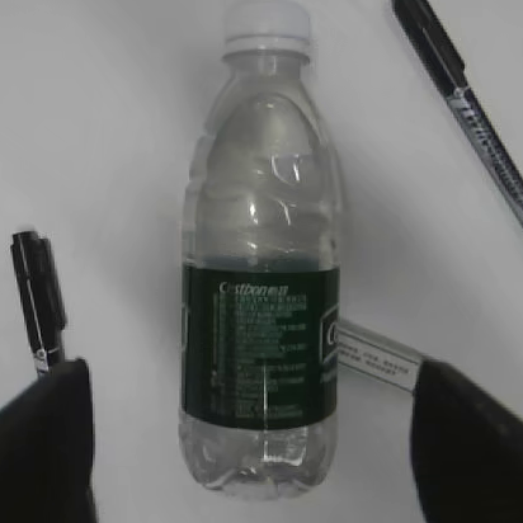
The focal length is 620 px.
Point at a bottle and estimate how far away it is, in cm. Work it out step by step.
Location: (260, 205)
Edge pixels: (256, 498), (266, 1)
Apparent size = sqrt((266 - 256)^2 + (498 - 1)^2) = 497 px
Real size: about 18.0 cm
Distance from the camera = focal length * real size / apparent size = 620 * 18.0 / 497 = 22.5 cm
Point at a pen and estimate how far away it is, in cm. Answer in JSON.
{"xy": [438, 55], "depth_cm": 25.6}
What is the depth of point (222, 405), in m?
0.216
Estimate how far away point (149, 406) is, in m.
0.270
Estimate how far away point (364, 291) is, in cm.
27.0
